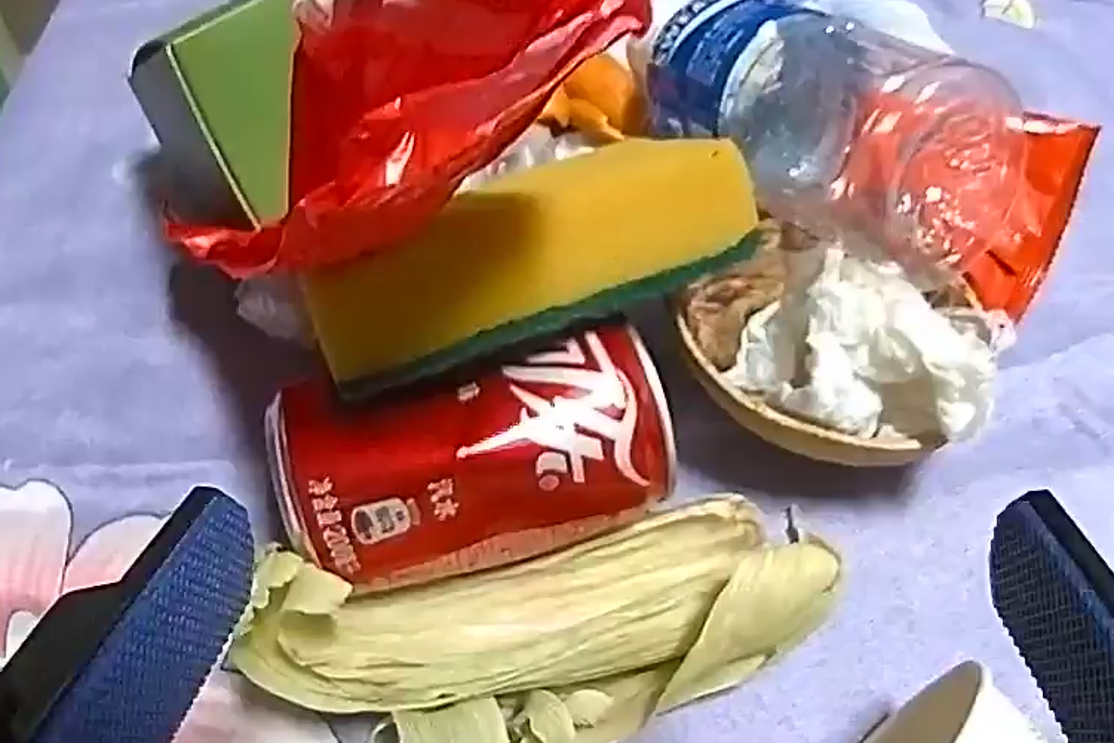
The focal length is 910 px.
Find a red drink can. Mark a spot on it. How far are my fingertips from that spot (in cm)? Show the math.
Where the fingertips would meet: pixel (615, 488), depth ≈ 13.1 cm
Red drink can: pixel (515, 461), depth ≈ 20.6 cm
Ahead = object depth - fingertip depth = 20.6 - 13.1 = 7.5 cm
Right of the fingertips ≈ -2.3 cm
Down from the fingertips ≈ 1.4 cm
Distance = √(ahead² + right² + down²) = √(7.5² + (-2.3)² + 1.4²) = 8.0 cm
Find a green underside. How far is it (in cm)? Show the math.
Location: (614, 300)
Opposite edges: (340, 398), (755, 244)
Apparent size = √((755 - 340)² + (398 - 244)²) = 443 px
True size ≈ 10.9 cm
Distance = focal length · true size / apparent size = 910 · 10.9 / 443 = 22.4 cm
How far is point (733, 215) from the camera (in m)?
0.23
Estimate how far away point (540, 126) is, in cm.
31.8
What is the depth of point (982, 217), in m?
0.27
